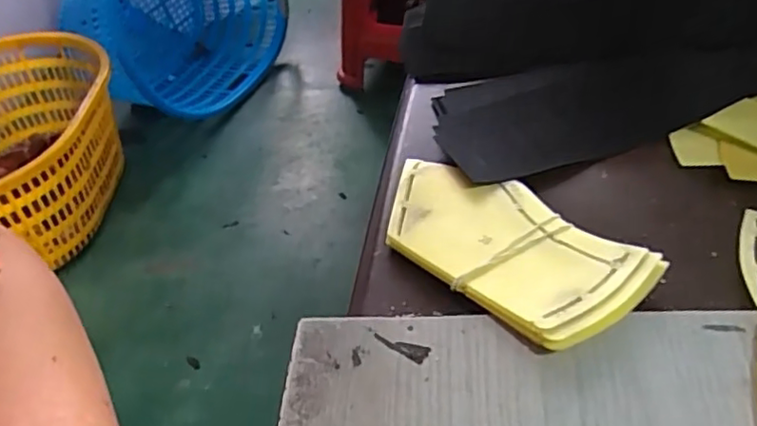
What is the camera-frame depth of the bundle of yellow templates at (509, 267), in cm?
33.0
